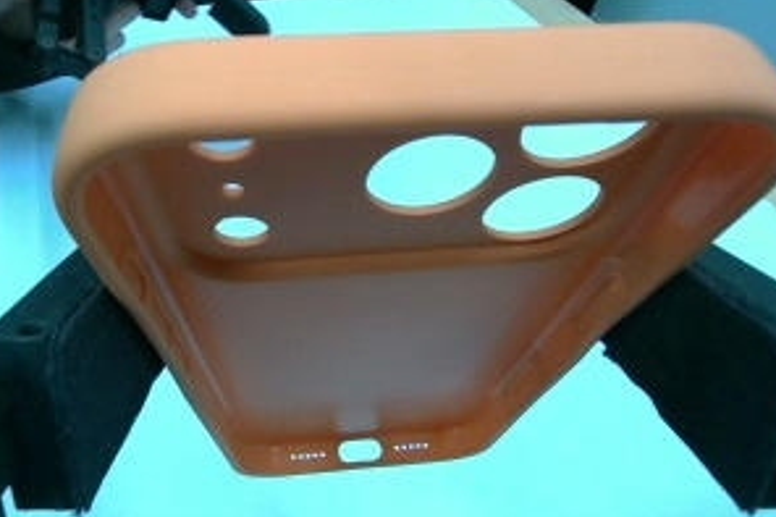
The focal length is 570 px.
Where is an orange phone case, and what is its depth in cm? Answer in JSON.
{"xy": [412, 253], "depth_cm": 7.9}
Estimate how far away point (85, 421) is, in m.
0.069
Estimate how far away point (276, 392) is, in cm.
12.7
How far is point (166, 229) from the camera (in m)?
0.067
